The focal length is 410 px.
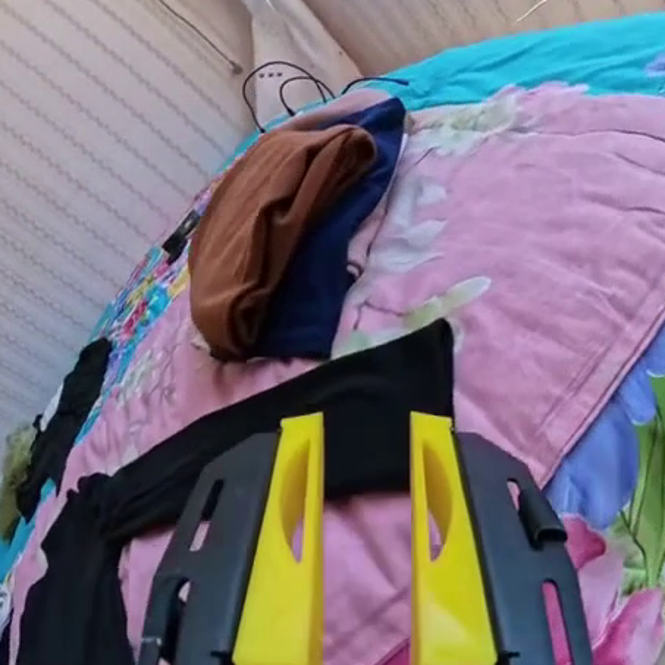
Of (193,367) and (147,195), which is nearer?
(193,367)

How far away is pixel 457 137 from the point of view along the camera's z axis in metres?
0.52

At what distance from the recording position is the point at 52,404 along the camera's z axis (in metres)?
1.56

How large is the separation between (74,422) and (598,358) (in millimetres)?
1354

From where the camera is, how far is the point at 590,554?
0.19 m

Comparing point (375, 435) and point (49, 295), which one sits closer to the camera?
point (375, 435)

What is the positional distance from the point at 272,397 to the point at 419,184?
307 millimetres

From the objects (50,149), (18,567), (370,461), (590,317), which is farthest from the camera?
(50,149)

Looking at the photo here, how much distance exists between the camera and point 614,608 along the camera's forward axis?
184 mm

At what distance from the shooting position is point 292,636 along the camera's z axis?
54 millimetres

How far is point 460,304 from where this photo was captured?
12.75 inches

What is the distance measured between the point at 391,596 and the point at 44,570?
0.92m

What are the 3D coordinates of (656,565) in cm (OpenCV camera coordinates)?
(21.7, 14.5, 18.9)

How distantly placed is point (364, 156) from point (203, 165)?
6.296 feet

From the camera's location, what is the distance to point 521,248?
315 millimetres

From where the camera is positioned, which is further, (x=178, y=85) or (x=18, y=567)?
(x=178, y=85)

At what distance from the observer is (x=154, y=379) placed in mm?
740

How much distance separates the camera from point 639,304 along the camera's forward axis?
22.1 centimetres

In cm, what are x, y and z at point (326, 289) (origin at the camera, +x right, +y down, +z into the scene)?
(-0.6, -4.4, 42.4)

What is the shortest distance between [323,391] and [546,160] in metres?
0.32

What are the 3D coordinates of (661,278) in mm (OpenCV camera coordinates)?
(212, -46, 219)

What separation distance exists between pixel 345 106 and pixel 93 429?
0.90 m

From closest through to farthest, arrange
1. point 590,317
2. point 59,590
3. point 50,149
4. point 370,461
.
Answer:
point 590,317 < point 370,461 < point 59,590 < point 50,149
